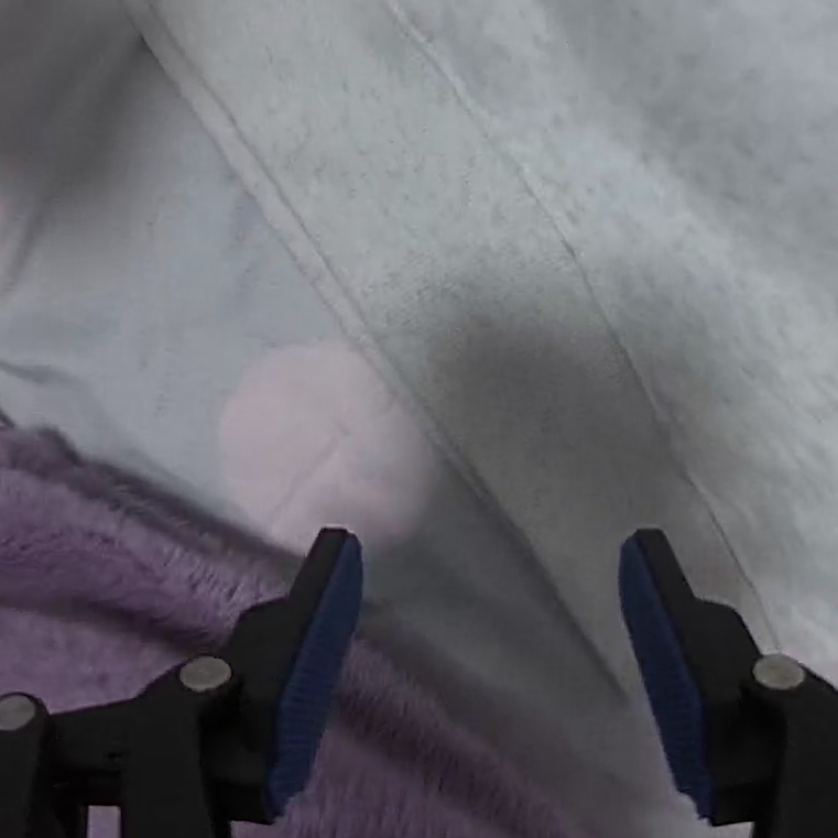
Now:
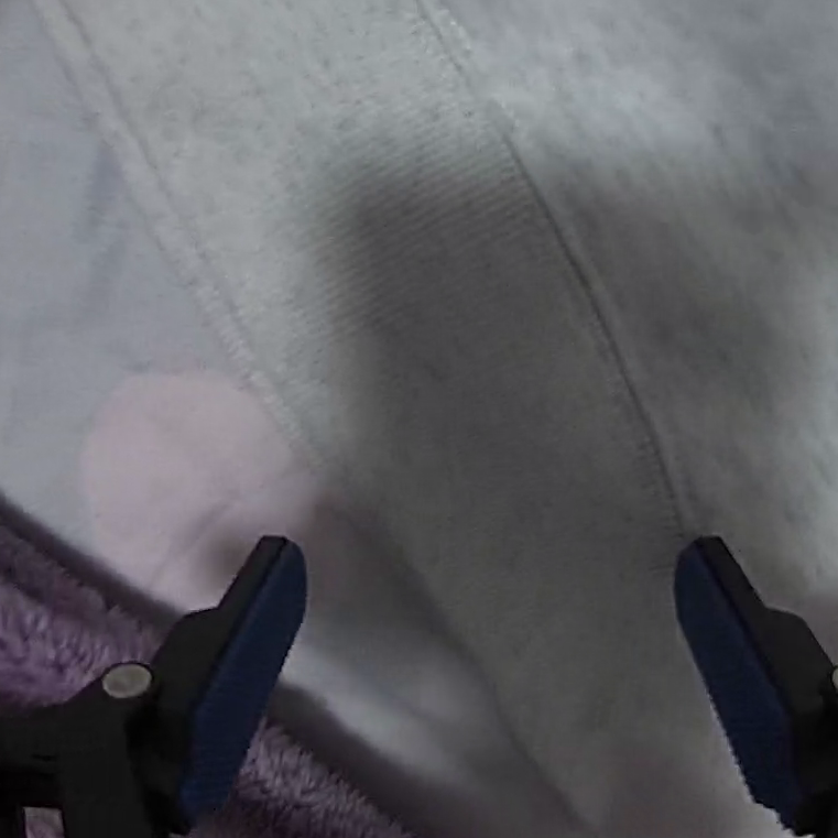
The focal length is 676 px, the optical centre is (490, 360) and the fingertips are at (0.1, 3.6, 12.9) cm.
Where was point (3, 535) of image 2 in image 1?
[130, 500]
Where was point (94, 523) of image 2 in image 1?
[227, 470]
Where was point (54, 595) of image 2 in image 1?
[182, 537]
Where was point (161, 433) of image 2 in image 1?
[288, 392]
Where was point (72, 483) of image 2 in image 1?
[211, 440]
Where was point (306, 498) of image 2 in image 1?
[399, 424]
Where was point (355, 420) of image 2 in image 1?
[432, 359]
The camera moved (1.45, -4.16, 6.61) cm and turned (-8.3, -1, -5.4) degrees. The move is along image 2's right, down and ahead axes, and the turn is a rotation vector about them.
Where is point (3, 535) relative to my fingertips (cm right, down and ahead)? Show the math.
In image 1: (130, 500)
Lens distortion: too large to triangulate
Depth by eye: about 13.6 cm
Right of the camera: about -12.5 cm
Down from the camera: about 4.5 cm
Offset = (right, down, depth) - fingertips = (-12.5, 4.5, 13.6) - (0.1, 3.6, 12.9) = (-12.6, 0.9, 0.7) cm
Between the fingers? no
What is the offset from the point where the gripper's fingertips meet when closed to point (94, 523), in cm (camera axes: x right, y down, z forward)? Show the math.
In image 1: (227, 470)
Lens distortion: too large to triangulate
Depth by eye: about 14.0 cm
Right of the camera: about -9.6 cm
Down from the camera: about 4.0 cm
Offset = (right, down, depth) - fingertips = (-9.6, 4.0, 14.0) - (0.1, 3.6, 12.9) = (-9.7, 0.4, 1.1) cm
Between the fingers? no
